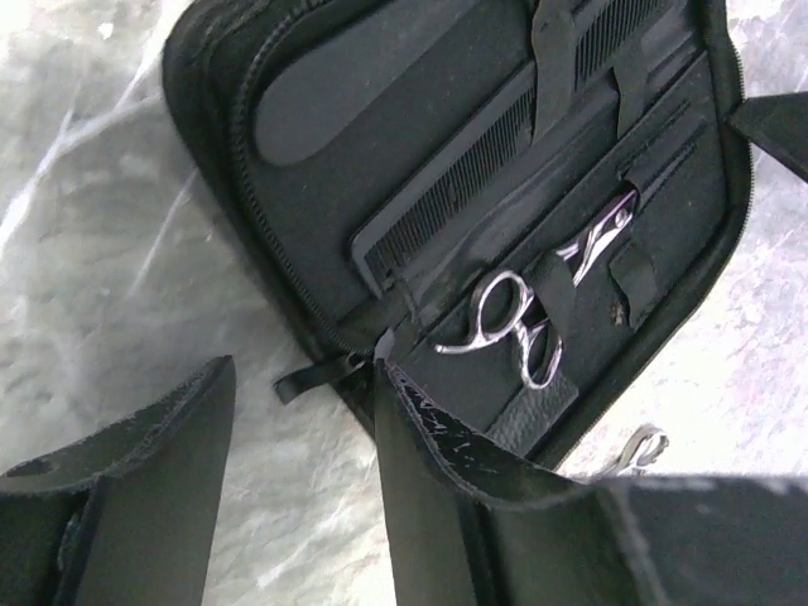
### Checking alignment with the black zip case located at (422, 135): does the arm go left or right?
right

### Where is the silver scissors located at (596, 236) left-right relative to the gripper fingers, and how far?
right by 11.2 centimetres

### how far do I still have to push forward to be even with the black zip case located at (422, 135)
about 6.2 centimetres

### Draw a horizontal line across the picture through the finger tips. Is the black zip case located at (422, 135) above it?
yes

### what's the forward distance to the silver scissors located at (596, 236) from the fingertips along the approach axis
about 7.6 centimetres

